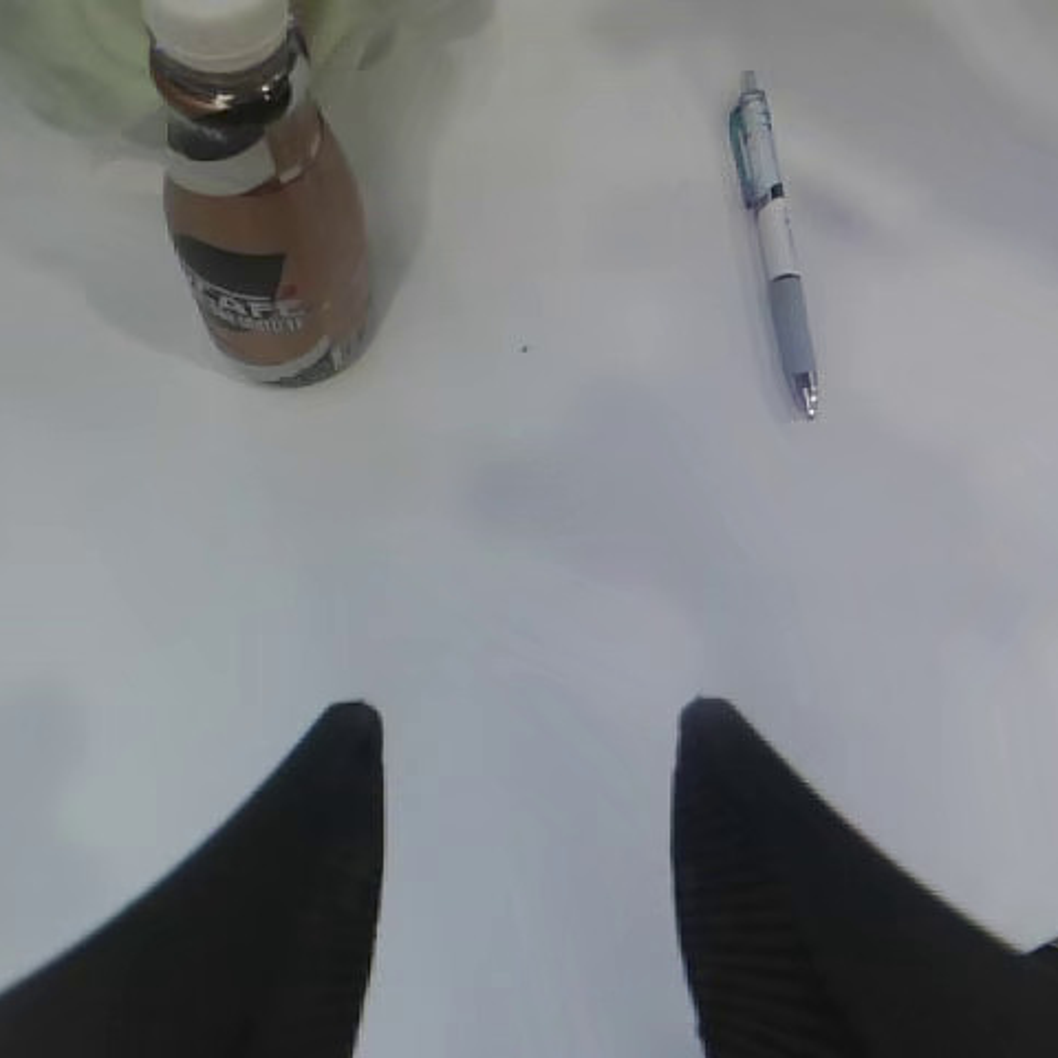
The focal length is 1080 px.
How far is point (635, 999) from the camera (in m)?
0.33
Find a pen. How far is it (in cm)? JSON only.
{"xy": [752, 122], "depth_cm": 42.4}
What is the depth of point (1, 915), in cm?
32.1
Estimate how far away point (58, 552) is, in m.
0.36
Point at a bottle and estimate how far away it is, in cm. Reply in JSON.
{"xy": [267, 225], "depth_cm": 29.5}
